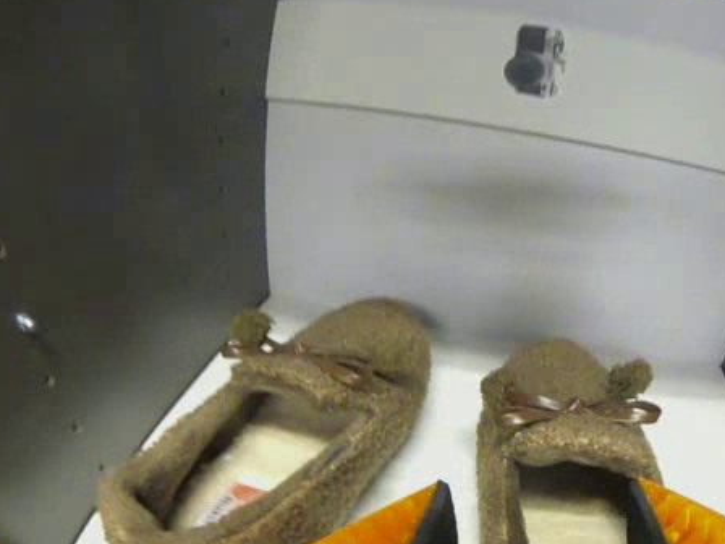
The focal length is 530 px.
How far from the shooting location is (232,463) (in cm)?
20.7

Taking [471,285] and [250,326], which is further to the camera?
[471,285]

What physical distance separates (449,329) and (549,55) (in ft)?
0.70

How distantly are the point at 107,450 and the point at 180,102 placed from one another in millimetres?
192

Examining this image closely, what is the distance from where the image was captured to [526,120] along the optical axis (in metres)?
0.28

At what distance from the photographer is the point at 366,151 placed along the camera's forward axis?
1.049 feet

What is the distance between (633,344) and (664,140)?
16.2 centimetres

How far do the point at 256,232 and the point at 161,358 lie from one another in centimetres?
12.4

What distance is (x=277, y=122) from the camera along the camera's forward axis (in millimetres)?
329

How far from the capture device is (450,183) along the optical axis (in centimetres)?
31.2

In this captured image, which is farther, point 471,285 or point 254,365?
point 471,285

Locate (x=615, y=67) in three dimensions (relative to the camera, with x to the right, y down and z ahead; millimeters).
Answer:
(133, -135, 252)

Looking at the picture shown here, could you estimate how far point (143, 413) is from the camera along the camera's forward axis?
0.836ft

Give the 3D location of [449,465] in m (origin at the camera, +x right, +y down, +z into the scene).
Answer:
(0.038, 0.111, 0.248)

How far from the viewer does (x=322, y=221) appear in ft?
1.15

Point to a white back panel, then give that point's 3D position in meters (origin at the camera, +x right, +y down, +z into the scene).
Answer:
(528, 235), at (0.101, -0.026, 0.312)

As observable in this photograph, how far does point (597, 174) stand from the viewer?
0.924 ft
